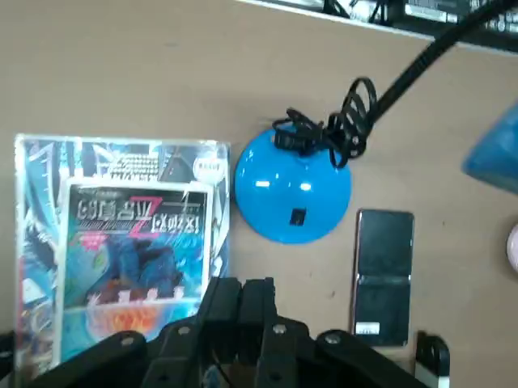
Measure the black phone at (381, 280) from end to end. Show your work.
True size ~ 16.7 cm
Edges: (378, 346), (385, 210)
Size in the image = sqrt((385 - 378)**2 + (346 - 210)**2) = 136 px
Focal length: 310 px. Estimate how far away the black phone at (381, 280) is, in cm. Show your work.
Distance from the camera = focal length * true size / size in the image = 310 * 16.7 / 136 = 38.1 cm
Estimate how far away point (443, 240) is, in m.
0.40
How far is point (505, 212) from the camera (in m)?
0.42
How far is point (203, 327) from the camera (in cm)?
10.3
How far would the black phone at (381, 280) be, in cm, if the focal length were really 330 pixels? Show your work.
Distance from the camera = focal length * true size / size in the image = 330 * 16.7 / 136 = 40.5 cm
